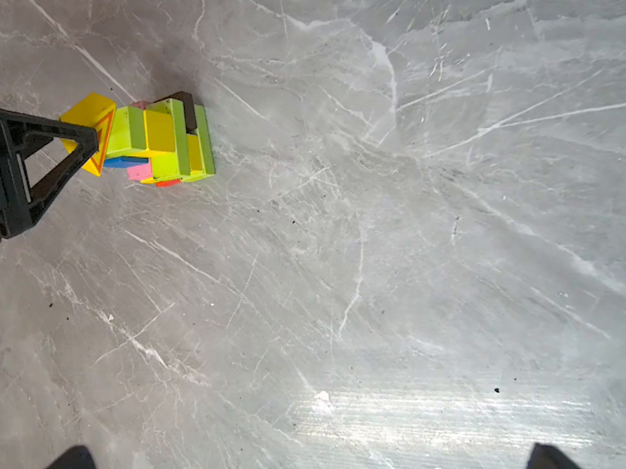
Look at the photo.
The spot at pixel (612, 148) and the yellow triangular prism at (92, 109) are 0.352 meters apart.
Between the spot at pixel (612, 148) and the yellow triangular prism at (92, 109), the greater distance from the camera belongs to the yellow triangular prism at (92, 109).
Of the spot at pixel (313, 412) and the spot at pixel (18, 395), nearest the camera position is the spot at pixel (313, 412).
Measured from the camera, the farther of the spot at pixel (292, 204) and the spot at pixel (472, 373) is the spot at pixel (292, 204).
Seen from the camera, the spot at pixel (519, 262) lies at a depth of 0.299 meters.
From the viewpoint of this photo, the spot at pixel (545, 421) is 0.301 meters away.
